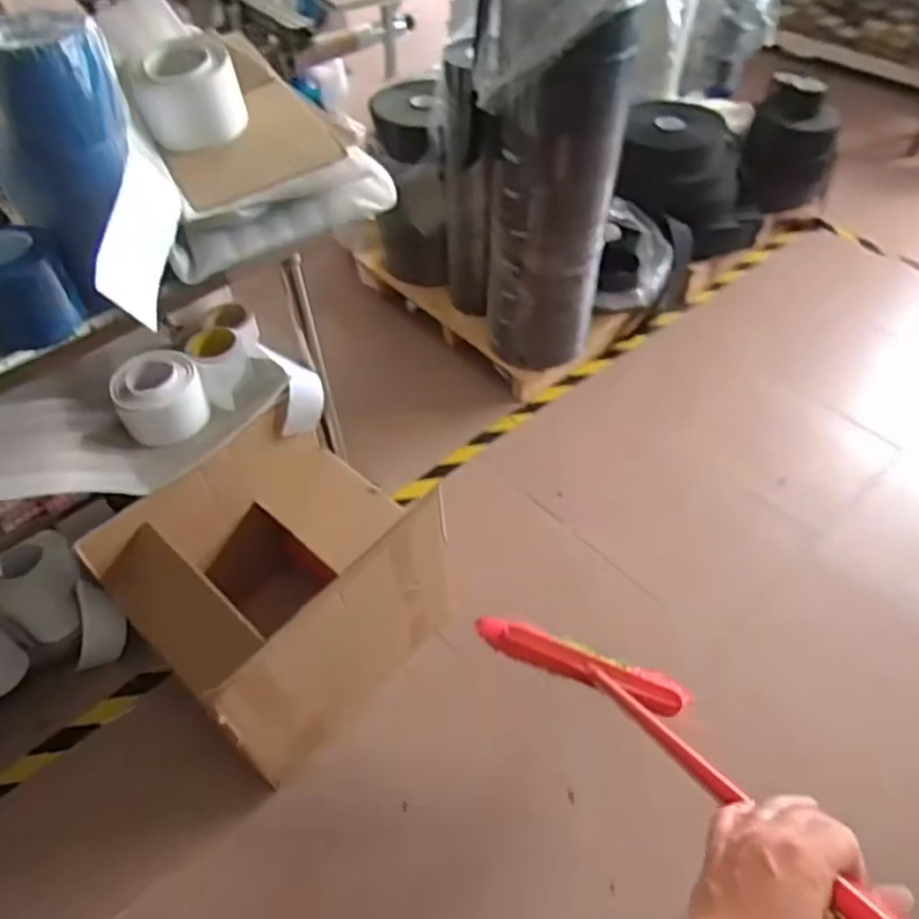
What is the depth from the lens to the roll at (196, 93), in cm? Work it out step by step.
Opposite edges: (171, 38), (204, 148)
Real size across the line of sight ≈ 15.8 cm
Size in pixels = √((204 − 171)² + (148 − 38)²) = 115 px
Focal length ≈ 700 px
Depth = focal length × real size ÷ size in pixels = 700 × 15.8 ÷ 115 = 96.2 cm
